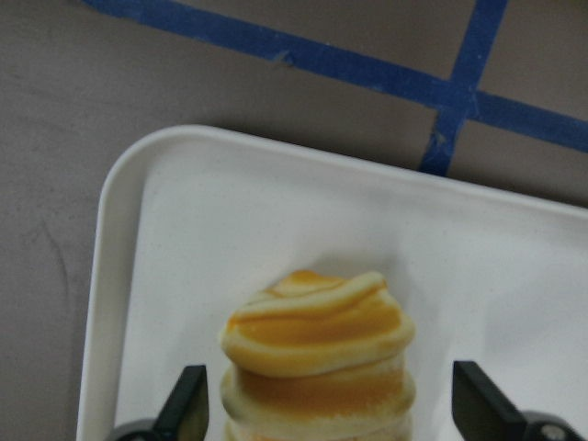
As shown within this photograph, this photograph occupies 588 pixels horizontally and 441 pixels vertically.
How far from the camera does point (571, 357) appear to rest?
0.543 ft

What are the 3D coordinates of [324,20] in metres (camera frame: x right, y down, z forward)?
(0.010, -0.067, 0.143)

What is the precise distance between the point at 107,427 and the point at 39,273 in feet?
0.24

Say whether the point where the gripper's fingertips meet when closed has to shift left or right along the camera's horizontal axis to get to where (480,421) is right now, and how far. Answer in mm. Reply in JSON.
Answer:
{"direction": "right", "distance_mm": 42}

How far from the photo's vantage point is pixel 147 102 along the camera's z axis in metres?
0.15

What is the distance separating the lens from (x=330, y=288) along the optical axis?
0.462ft

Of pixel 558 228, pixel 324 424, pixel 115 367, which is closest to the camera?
pixel 324 424

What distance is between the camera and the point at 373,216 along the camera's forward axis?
0.513ft

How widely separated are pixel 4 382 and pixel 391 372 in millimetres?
166

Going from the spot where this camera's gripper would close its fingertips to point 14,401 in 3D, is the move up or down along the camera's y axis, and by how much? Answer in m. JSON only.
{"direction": "down", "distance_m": 0.022}

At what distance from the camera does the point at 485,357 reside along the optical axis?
0.549 feet

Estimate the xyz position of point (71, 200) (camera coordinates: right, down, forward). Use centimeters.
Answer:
(-8.6, -0.8, 16.3)

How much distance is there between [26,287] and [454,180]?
0.17 metres

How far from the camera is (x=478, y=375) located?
133mm

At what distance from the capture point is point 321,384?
0.13m

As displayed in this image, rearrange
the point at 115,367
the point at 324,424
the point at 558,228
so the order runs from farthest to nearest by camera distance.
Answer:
1. the point at 115,367
2. the point at 558,228
3. the point at 324,424

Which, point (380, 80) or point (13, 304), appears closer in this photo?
point (380, 80)

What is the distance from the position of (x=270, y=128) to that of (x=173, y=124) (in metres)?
0.04

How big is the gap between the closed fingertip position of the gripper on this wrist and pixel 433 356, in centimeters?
4.3

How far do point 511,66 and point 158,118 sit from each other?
0.12 m

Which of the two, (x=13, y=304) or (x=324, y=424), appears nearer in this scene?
(x=324, y=424)

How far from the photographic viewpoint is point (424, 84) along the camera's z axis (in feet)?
0.48

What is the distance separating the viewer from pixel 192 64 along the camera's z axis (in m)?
0.15

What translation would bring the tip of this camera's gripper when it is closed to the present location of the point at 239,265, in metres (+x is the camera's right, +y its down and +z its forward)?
(-0.033, -0.041, 0.003)

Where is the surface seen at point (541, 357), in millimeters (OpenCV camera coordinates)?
(96, 54, 166)

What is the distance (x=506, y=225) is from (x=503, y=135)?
32 mm
